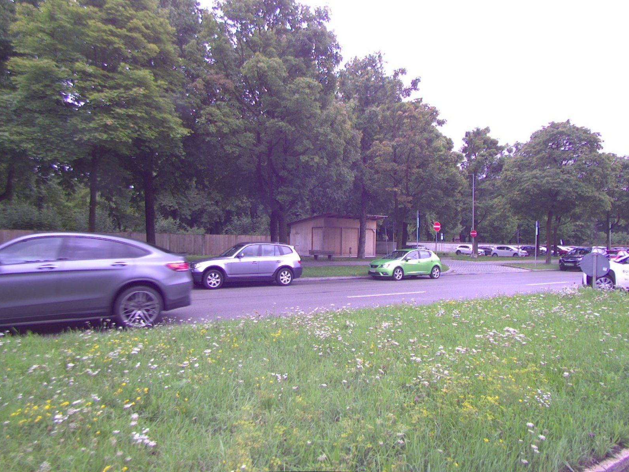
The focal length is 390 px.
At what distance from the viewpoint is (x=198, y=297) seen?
6983 millimetres

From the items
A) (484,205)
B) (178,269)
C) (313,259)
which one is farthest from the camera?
(484,205)

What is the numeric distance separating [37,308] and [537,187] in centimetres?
3254

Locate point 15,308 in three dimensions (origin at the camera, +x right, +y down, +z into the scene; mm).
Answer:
(-4324, 1001, 5564)

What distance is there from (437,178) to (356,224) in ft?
50.9

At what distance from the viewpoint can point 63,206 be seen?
152 feet

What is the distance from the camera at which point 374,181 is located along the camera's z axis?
24.6 metres

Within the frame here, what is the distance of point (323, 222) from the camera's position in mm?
34330

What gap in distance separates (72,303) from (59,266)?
0.58 metres

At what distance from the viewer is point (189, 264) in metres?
6.92

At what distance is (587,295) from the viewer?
8967 mm

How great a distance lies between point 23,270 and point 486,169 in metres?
43.3

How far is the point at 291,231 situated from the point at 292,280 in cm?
2366

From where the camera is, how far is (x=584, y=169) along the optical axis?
91.4 feet

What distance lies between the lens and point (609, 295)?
8546 mm

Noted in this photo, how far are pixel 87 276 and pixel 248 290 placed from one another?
607cm

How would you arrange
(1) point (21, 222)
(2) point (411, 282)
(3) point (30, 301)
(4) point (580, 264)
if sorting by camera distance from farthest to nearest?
(1) point (21, 222) → (2) point (411, 282) → (4) point (580, 264) → (3) point (30, 301)

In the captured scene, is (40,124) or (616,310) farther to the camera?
(40,124)

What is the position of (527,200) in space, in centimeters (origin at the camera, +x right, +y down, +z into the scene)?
(1692, -272, 3084)

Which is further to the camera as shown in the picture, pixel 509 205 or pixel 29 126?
pixel 509 205

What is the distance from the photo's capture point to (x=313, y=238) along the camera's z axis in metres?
35.5

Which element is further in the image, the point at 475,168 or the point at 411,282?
the point at 475,168

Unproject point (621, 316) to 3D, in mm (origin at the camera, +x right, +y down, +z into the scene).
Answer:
(4996, 1266, 6321)
